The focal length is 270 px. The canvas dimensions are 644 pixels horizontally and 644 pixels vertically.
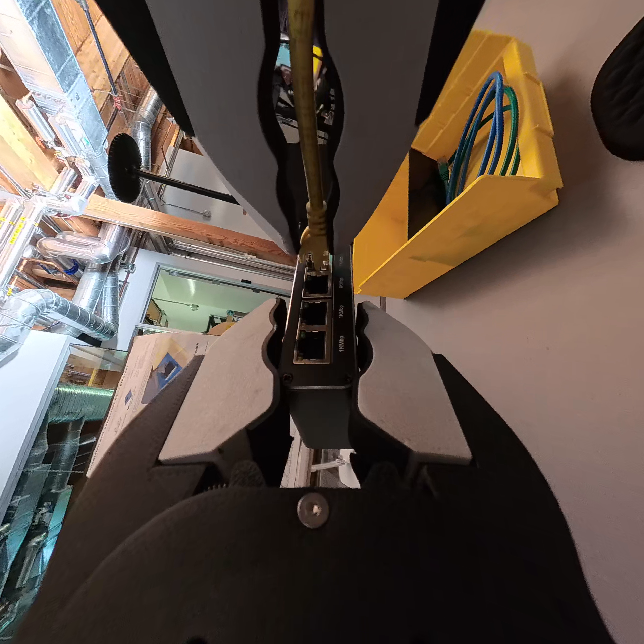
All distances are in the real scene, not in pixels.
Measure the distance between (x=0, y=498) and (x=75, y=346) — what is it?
1147 mm

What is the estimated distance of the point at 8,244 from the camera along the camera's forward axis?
2.168 metres

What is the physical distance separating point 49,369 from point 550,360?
3154mm

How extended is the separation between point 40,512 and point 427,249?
15.823 feet

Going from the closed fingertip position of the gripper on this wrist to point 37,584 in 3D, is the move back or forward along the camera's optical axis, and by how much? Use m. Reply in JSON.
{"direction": "forward", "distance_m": 2.880}

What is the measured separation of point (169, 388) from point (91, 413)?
196.11 inches

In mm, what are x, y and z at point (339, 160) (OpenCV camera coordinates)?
(5, -52, 86)

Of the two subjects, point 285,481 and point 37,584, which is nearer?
point 285,481

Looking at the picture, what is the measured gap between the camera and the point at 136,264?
389.0 cm

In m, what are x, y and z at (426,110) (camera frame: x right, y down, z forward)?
(0.030, -0.060, 0.076)

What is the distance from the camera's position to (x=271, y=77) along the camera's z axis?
78 millimetres

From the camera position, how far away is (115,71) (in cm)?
329.2

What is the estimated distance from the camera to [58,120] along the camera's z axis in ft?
6.724

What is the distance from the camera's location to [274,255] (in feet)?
10.329

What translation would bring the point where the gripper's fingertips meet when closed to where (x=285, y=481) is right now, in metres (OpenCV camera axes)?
(-0.058, 0.263, 0.286)

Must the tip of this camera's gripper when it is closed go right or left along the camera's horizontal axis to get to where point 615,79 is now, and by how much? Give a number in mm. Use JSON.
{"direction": "right", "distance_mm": 242}

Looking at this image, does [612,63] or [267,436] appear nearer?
[267,436]

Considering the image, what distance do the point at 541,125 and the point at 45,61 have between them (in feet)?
10.175

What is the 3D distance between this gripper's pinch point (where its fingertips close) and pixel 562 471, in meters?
0.248

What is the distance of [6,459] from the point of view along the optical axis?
1.986m

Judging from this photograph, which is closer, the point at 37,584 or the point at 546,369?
the point at 546,369

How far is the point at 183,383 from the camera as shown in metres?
0.082

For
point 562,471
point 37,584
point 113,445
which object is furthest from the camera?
point 37,584

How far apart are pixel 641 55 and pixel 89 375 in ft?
15.841

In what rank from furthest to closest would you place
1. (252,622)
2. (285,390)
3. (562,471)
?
(562,471), (285,390), (252,622)

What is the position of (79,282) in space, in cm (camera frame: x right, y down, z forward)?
(-290.8, -47.3, 324.2)

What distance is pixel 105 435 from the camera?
527 millimetres
